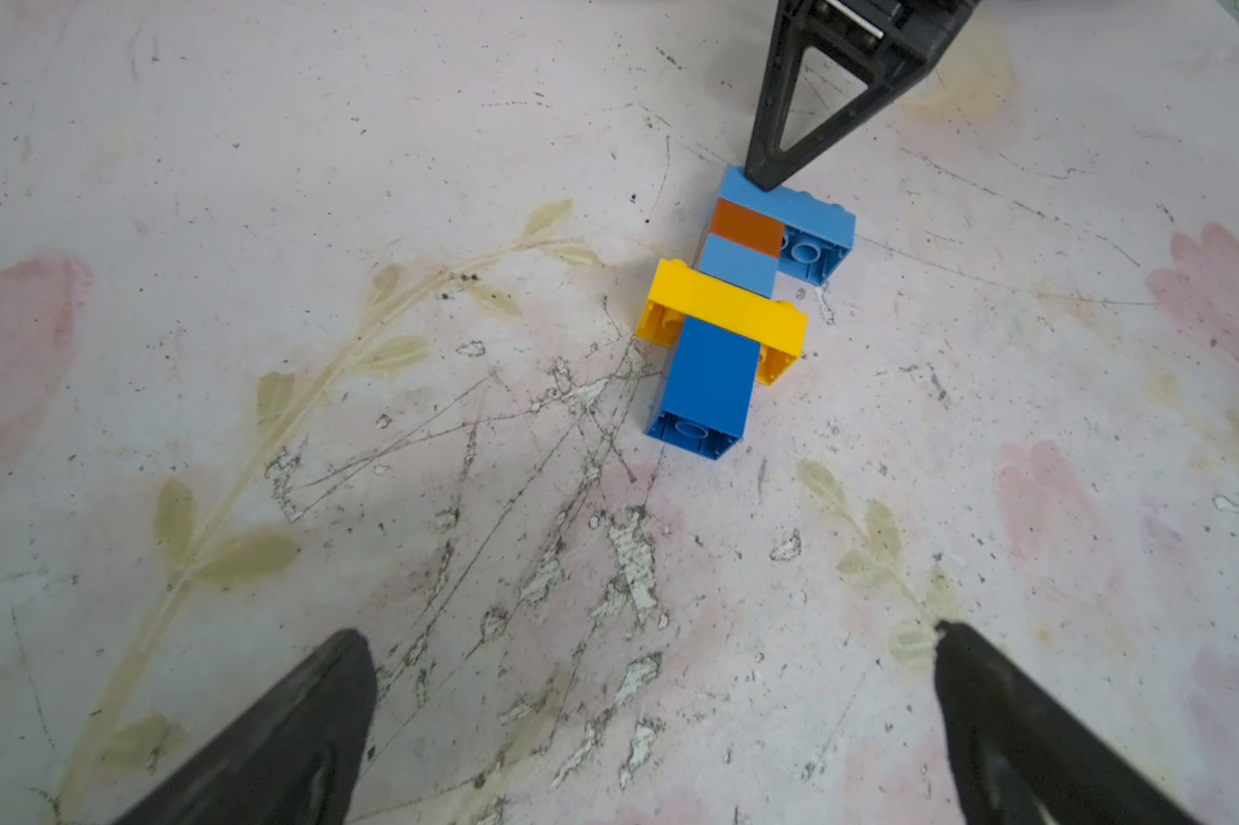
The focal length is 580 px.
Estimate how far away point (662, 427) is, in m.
0.233
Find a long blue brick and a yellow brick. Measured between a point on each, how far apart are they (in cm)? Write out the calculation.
Long blue brick: at (701, 411), depth ~ 20.9 cm
Yellow brick: at (684, 294), depth ~ 22.5 cm
Offset across the image ~ 4.1 cm
Depth offset = 22.5 - 20.9 = 1.6 cm
Total distance = sqrt(offset across the image**2 + depth offset**2) = sqrt(4.1**2 + 1.6**2) = 4.4 cm
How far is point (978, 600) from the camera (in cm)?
23.3
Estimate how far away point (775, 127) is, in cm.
24.5
